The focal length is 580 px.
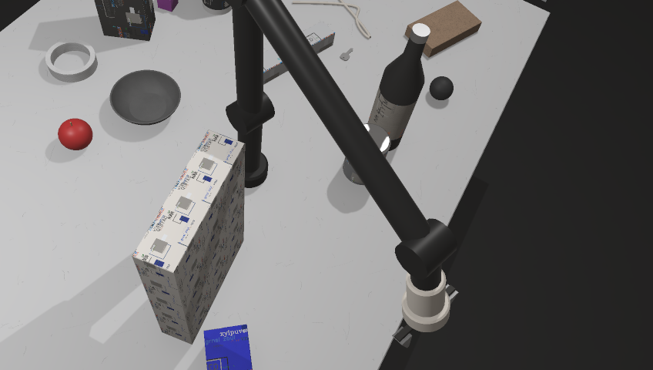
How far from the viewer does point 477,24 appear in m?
1.369

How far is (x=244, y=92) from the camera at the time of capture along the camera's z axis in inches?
34.90

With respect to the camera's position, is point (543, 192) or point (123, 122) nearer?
point (123, 122)

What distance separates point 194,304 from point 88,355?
0.215 m

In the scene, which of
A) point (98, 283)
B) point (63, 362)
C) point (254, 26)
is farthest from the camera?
point (98, 283)

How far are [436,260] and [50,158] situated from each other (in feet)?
2.476

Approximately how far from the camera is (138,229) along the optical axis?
40.58 inches

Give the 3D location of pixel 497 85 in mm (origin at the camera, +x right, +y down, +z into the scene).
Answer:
(388, -227, 1320)

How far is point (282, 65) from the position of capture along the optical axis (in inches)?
48.41

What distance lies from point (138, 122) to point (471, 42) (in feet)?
2.587

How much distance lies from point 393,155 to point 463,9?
0.456 m

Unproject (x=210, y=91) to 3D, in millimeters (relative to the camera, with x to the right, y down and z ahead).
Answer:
(-241, -195, 1207)

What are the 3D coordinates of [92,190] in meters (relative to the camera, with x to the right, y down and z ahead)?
(-0.426, 0.009, 1.058)

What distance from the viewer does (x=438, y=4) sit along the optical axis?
56.42 inches

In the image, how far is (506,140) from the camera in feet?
7.134

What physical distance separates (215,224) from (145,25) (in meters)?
0.616

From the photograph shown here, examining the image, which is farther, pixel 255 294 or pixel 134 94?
pixel 134 94

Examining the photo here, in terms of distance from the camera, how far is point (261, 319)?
3.205ft

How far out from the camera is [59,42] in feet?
3.907

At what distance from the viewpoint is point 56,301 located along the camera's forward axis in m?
0.948

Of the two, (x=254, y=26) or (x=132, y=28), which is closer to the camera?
(x=254, y=26)

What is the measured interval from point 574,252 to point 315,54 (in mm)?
1553

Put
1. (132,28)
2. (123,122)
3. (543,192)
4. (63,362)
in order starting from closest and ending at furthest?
(63,362) → (123,122) → (132,28) → (543,192)
